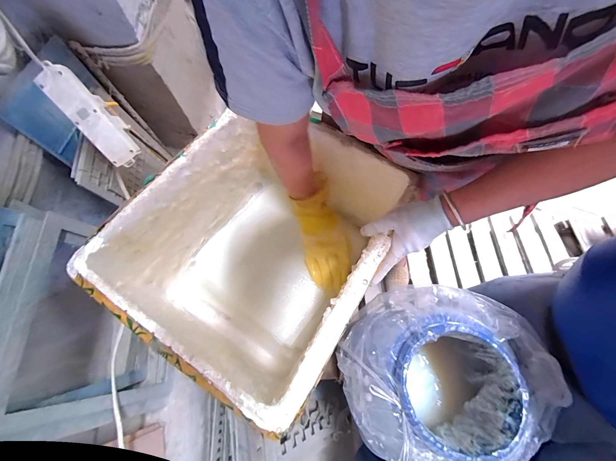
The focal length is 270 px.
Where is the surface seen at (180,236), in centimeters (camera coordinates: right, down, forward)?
(-27.0, 1.3, 56.0)

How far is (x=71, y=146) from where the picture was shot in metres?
0.59

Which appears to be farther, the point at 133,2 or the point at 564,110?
the point at 133,2

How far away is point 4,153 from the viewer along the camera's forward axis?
475 millimetres

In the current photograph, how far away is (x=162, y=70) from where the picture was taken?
683 mm

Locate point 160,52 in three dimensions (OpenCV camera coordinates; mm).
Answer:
(-373, -451, 671)

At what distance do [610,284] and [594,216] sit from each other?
1062 millimetres

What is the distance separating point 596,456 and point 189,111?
1.32 meters

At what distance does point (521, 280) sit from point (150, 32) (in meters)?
1.11

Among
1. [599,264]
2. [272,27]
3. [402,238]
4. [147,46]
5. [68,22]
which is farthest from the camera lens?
[147,46]

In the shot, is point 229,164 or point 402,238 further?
point 229,164

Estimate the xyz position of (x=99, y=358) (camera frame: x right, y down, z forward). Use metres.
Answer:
(-0.510, 0.313, 0.651)

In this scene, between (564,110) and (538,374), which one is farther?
(538,374)

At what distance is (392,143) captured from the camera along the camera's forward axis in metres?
0.27

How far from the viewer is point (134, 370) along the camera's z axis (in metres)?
0.64

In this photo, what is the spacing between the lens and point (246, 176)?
26.24 inches

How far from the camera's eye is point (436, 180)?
470 mm

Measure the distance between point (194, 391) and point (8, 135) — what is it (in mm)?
662

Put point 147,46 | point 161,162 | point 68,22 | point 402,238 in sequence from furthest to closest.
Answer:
point 161,162 > point 147,46 > point 68,22 > point 402,238

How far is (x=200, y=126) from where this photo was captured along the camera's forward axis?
0.87 metres

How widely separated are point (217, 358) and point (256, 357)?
0.672 feet

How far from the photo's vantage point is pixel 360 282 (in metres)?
0.40

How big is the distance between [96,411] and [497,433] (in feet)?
2.50
